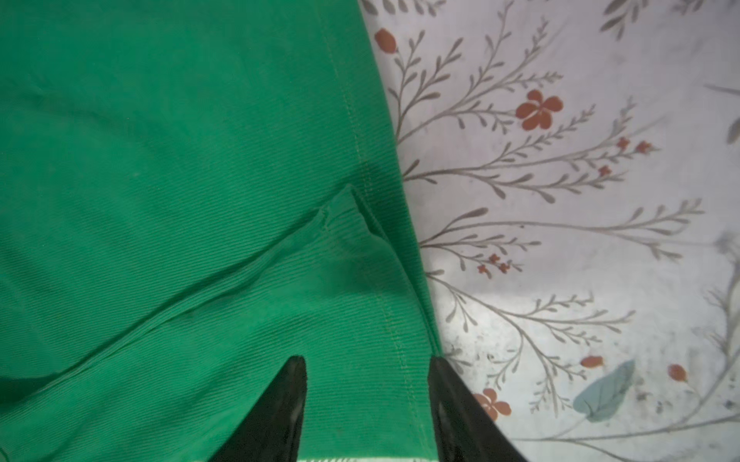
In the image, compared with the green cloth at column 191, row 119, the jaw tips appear lower.
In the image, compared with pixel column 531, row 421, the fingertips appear higher.
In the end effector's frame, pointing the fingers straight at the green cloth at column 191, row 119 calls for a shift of 8 centimetres to the left and 8 centimetres up.
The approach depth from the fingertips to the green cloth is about 6 centimetres.
